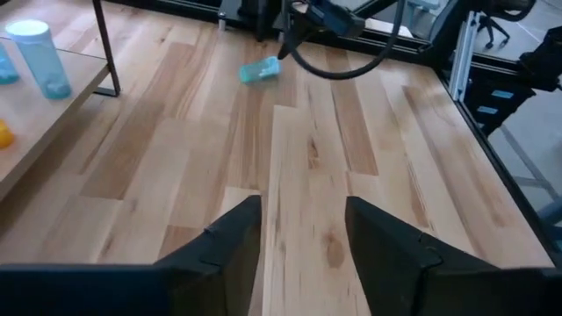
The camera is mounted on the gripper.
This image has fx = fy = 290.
lateral correction for the cap: left
the cap distance along gripper axis (mm): 140
